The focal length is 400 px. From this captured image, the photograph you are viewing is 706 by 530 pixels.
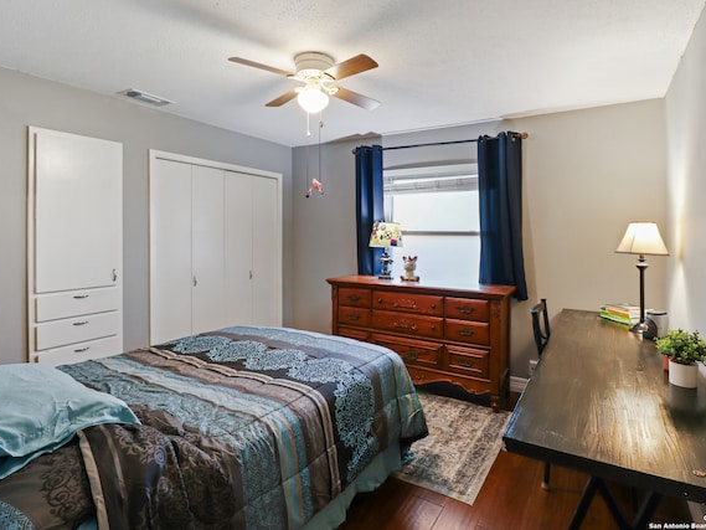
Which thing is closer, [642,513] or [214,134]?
[642,513]

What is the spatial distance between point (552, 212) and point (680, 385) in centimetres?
204

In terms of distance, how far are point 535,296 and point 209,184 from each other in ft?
10.6

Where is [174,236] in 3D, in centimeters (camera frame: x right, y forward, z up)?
(-163, 364, 26)

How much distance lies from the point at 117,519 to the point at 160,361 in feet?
3.66

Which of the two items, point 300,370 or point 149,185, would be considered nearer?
point 300,370

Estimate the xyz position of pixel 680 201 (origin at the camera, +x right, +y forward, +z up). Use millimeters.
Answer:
(1904, 2275, 368)

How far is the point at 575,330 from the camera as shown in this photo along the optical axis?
250cm

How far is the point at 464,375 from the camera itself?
10.5 feet

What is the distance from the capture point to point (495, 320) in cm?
307

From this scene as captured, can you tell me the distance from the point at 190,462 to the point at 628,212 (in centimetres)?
334

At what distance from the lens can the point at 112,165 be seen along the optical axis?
3.13 meters

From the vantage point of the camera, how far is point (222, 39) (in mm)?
2153

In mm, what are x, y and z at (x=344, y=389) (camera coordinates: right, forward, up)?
(-39, 1826, -571)

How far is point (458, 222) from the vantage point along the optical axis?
12.6ft

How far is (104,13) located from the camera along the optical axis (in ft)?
6.34

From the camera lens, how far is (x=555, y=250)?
3.33 m

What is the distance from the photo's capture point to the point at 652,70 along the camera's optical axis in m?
2.41

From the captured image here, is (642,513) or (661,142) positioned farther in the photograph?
(661,142)

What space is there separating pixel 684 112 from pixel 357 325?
2752 mm

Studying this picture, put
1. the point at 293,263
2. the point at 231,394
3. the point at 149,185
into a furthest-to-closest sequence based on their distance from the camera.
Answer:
the point at 293,263 > the point at 149,185 > the point at 231,394

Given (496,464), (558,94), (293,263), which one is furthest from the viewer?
(293,263)

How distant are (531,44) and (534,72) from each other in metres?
0.40
